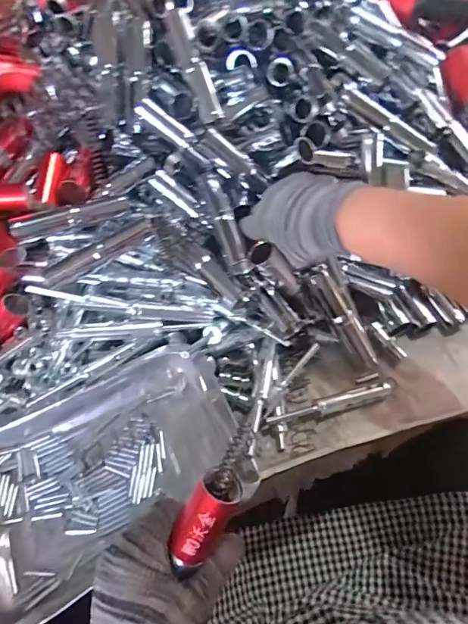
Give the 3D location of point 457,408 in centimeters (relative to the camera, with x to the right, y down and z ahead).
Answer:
(24.8, 10.7, 47.1)

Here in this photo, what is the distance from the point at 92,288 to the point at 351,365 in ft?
1.010

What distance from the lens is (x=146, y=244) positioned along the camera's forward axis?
46.5 centimetres

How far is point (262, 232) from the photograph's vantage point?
413mm

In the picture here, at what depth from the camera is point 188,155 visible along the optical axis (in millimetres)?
491

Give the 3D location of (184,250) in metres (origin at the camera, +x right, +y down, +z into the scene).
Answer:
(-0.054, -0.067, 0.462)

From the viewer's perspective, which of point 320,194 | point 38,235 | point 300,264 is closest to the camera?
point 320,194

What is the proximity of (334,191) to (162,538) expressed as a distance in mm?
303

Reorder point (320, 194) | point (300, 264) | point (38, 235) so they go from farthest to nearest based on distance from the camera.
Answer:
point (38, 235), point (300, 264), point (320, 194)

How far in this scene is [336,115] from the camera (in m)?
0.508

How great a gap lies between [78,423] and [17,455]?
2.51 inches

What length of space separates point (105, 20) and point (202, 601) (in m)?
0.584

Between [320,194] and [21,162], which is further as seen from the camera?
[21,162]

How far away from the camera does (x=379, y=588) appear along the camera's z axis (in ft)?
1.639

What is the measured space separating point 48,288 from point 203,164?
0.222m

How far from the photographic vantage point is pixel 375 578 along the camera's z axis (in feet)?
1.680

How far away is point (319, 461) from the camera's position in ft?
1.418

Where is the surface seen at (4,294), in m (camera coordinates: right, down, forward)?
(-0.244, -0.018, 0.451)

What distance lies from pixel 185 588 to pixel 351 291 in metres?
0.346

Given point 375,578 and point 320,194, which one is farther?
point 375,578

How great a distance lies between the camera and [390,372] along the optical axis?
48.6 cm

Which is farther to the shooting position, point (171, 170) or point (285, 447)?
point (171, 170)

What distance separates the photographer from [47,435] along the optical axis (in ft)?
1.439
